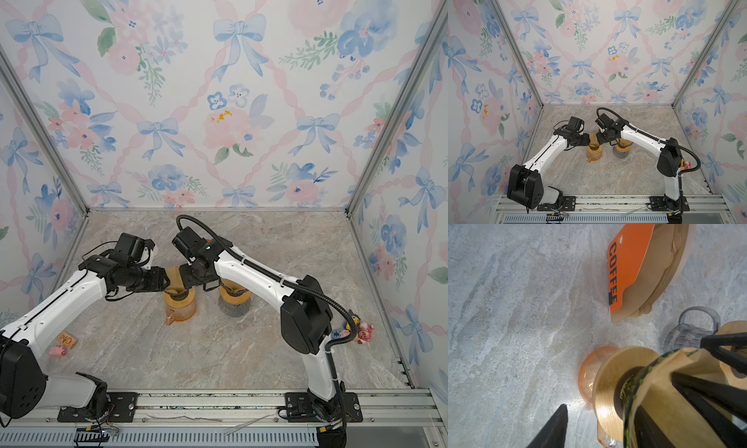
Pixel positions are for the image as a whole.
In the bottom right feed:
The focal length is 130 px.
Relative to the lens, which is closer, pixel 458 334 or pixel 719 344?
pixel 719 344

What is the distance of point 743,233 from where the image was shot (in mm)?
341

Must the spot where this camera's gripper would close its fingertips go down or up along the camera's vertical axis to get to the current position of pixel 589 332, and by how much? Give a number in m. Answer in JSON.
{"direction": "up", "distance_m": 0.058}

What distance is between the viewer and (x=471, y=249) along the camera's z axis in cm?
17.8

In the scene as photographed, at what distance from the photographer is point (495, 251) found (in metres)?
0.18

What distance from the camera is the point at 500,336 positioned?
0.19 metres

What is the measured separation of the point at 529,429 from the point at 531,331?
0.14 meters

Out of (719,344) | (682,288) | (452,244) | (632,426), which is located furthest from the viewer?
(682,288)

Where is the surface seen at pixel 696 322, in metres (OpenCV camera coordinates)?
(0.241, -0.031, 0.298)

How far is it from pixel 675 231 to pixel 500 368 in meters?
0.29

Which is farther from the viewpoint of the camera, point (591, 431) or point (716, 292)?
point (716, 292)

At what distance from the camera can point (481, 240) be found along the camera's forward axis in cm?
18.1

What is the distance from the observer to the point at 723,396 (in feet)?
0.25

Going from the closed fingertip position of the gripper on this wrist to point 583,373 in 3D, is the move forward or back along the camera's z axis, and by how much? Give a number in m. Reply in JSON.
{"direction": "forward", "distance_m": 0.122}

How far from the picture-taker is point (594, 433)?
229 mm

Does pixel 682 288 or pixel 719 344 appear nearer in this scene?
pixel 719 344

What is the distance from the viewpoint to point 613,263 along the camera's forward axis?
0.689 feet

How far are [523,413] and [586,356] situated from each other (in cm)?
12.7

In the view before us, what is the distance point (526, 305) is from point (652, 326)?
235mm

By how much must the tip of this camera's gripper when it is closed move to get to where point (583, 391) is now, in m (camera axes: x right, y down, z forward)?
(-0.027, 0.038, 0.124)

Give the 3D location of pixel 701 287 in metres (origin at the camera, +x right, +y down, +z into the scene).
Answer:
(0.256, -0.110, 0.301)

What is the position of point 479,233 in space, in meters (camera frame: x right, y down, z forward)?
(-0.161, -0.131, 0.180)

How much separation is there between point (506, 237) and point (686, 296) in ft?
1.17

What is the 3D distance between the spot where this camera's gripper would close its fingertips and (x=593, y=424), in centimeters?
16.8

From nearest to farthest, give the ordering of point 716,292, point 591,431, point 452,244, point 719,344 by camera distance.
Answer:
point 719,344, point 452,244, point 591,431, point 716,292

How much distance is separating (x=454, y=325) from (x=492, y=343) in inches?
1.90

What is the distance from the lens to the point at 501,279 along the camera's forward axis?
7.39 inches
